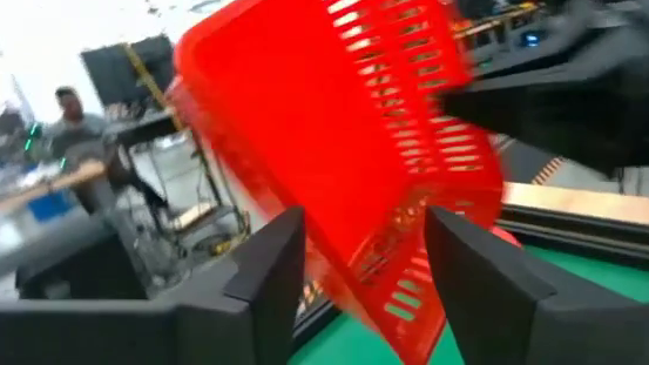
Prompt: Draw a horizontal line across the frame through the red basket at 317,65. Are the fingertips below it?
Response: Yes.

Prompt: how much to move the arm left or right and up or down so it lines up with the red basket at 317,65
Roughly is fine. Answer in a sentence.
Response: Move the gripper 1 centimeter to the left and 3 centimeters up.

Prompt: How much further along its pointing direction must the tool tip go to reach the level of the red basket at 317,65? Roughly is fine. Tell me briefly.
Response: About 9 centimeters.

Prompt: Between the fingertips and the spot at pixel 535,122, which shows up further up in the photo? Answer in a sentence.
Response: The spot at pixel 535,122 is further up in the photo.

